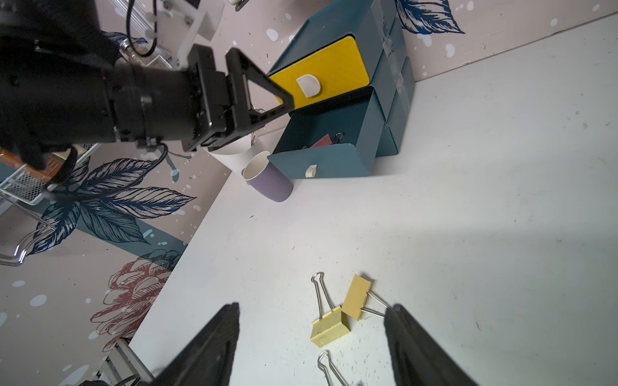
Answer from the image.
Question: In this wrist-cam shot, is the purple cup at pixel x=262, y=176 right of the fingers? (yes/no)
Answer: no

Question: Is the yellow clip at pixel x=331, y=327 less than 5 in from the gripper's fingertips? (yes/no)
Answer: no

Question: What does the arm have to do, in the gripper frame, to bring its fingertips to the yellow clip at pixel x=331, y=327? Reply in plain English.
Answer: The hand-frame displacement from the fingertips to the yellow clip at pixel x=331, y=327 is 2.7 cm right, 19.1 cm down and 11.9 cm forward.

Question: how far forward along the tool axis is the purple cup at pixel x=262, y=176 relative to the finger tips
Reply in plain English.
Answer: Measured along the approach axis, the fingertips are short of the purple cup at pixel x=262, y=176 by 37.2 cm.

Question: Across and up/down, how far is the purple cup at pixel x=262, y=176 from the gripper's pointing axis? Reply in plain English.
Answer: The sideways and vertical offset from the gripper's axis to the purple cup at pixel x=262, y=176 is 10.5 cm left and 9.5 cm down.

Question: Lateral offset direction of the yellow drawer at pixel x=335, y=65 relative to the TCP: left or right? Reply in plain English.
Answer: With respect to the fingers, the yellow drawer at pixel x=335, y=65 is located on the right.

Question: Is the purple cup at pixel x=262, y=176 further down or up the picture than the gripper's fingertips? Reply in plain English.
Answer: The purple cup at pixel x=262, y=176 is further up in the picture.

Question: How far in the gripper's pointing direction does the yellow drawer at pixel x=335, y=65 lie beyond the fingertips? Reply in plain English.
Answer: Looking down the gripper's axis, the fingertips are behind the yellow drawer at pixel x=335, y=65 by 30.3 cm.

